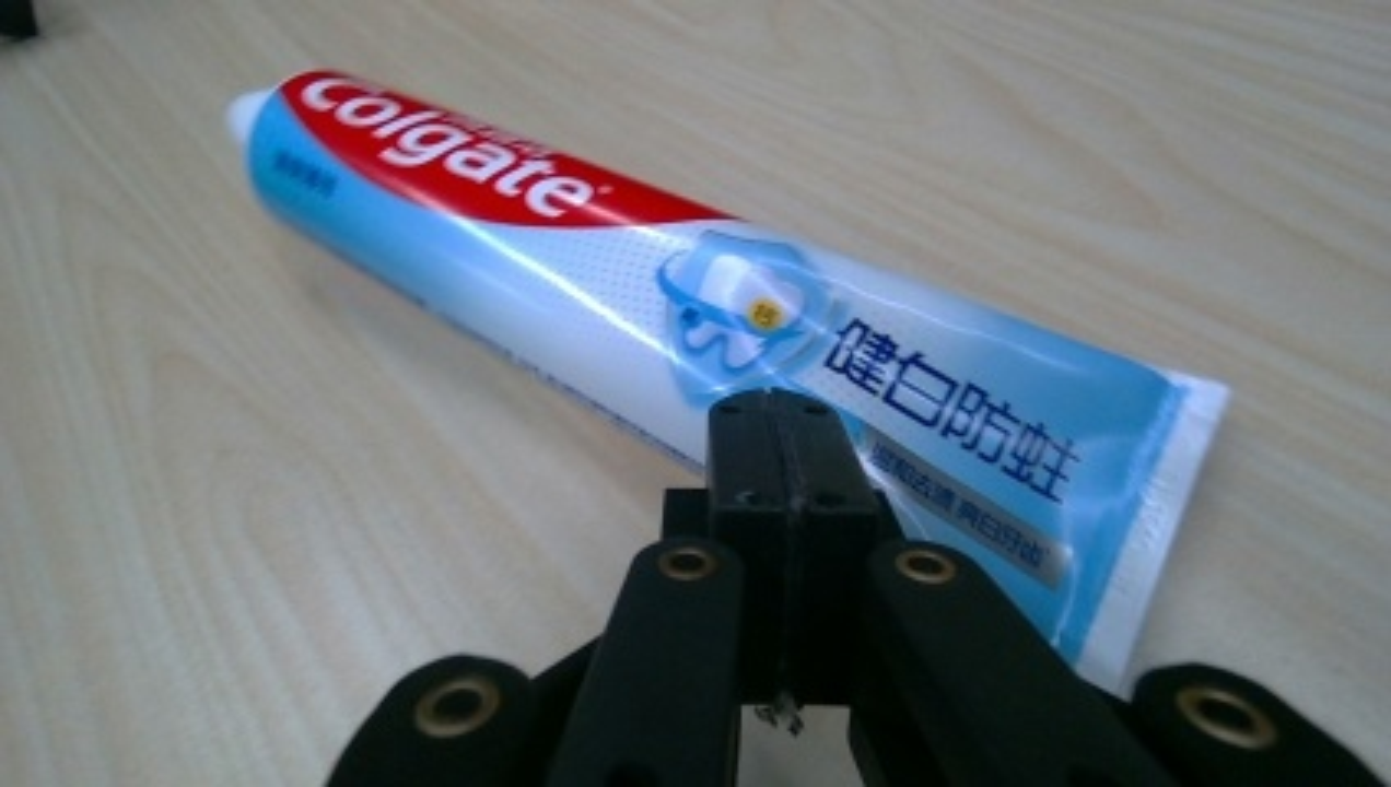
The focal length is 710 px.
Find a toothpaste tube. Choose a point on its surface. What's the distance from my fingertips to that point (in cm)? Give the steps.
Where the fingertips would meet: at (750, 448), depth: about 11.2 cm
Toothpaste tube: at (657, 286), depth: about 11.7 cm
Forward = object depth - fingertip depth = 11.7 - 11.2 = 0.5 cm
Right of the fingertips: about -1.5 cm
Down from the fingertips: about -2.6 cm
Total distance = sqrt(forward^2 + right^2 + down^2) = sqrt(0.5^2 + (-1.5)^2 + (-2.6)^2) = 3.0 cm
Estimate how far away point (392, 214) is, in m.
0.139
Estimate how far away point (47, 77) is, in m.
0.237
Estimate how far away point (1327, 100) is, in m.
0.151
